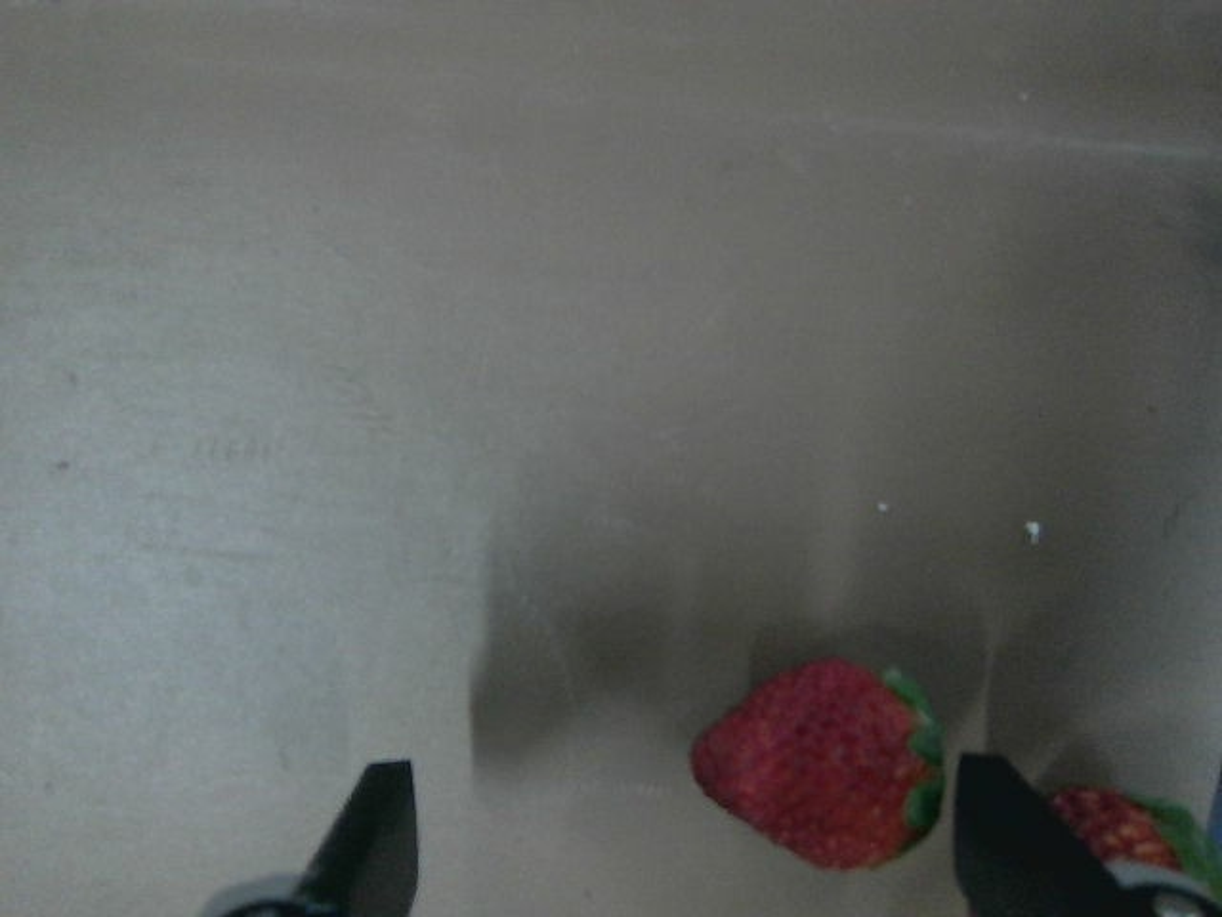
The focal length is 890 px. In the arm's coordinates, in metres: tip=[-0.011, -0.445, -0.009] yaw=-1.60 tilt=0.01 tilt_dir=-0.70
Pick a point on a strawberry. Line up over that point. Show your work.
Strawberry: at (825, 759)
Spot straight below the gripper: (680, 777)
Error right in the image ≈ 0.022 m
Error up in the image ≈ 0.012 m
Image right, in the arm's axes = (cos(yaw), sin(yaw)) = (cos(-1.60), sin(-1.60)) = (-0.029, -1.000)
Image up, in the arm's axes = (-sin(yaw), cos(yaw)) = (1.000, -0.029)
Move = error right · image right + error up · image up = 0.022 · (-0.029, -1.000) + 0.012 · (1.000, -0.029) = (0.011, -0.022) m
Goal = tip + move = (-0.011, -0.445) + (0.011, -0.022) = (0.000, -0.467) m
Length of the move = √(0.011² + (-0.022)²) = 0.025 m
Lined up to begin with (within 0.02 m)? 0.025 ≥ 0.02, so no
